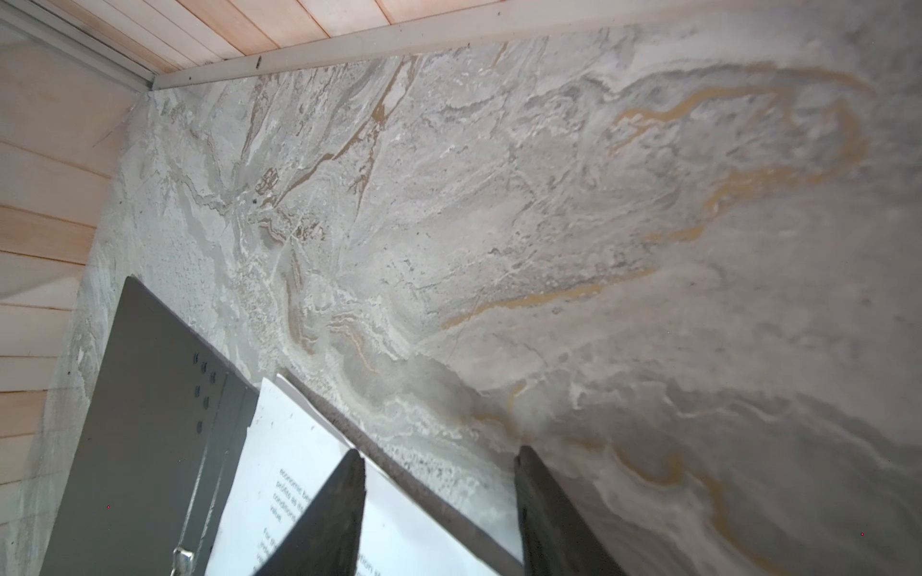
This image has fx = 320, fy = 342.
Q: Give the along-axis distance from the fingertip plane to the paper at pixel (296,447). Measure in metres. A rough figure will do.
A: Counting only the direction the gripper points, the paper at pixel (296,447) is ahead of the jaw tips by 0.04 metres.
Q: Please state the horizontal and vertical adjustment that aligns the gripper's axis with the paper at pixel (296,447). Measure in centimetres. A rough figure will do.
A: The alignment correction needed for the paper at pixel (296,447) in gripper coordinates is 7 centimetres to the left and 4 centimetres down.
